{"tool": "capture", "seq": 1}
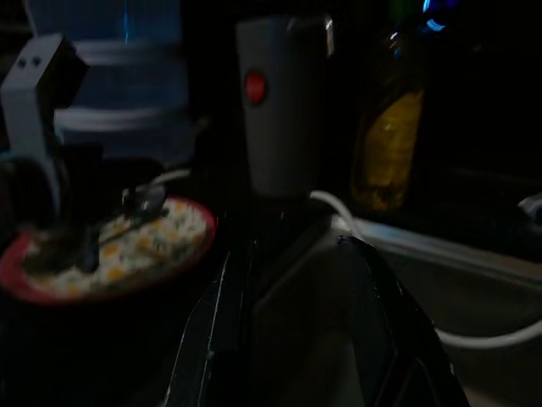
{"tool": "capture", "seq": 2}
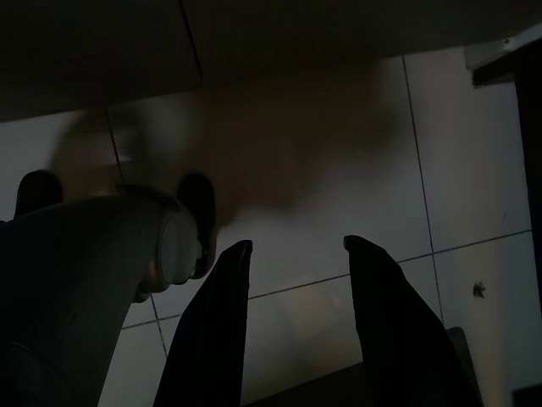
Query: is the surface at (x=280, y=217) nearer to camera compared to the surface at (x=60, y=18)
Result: no
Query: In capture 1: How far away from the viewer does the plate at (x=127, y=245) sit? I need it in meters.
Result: 0.378 m
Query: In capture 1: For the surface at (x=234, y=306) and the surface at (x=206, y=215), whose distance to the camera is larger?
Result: the surface at (x=206, y=215)
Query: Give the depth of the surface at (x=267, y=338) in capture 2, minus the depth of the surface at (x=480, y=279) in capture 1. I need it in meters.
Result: 0.248 m
